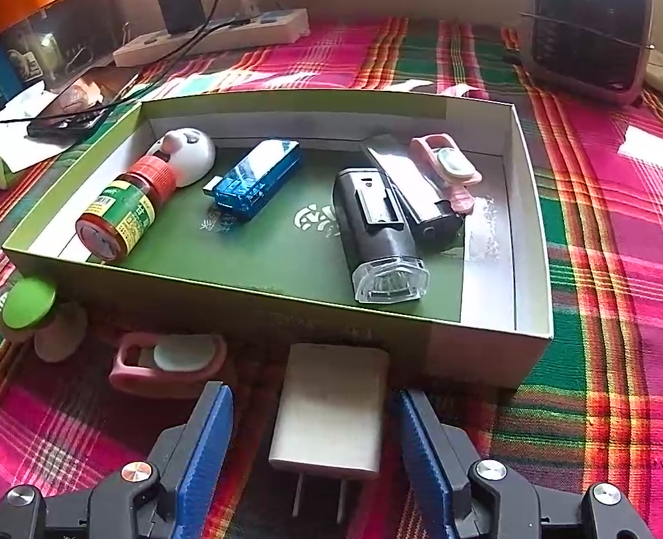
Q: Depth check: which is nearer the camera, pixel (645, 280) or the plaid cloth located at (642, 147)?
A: pixel (645, 280)
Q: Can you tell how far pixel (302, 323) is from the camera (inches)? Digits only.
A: 5.1
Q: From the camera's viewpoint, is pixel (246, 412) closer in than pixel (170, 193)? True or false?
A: true
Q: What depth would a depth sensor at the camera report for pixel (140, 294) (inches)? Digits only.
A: 5.7
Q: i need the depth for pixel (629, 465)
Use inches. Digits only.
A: 4.1
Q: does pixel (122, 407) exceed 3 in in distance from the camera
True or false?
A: true
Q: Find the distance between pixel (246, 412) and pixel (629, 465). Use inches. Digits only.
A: 5.6
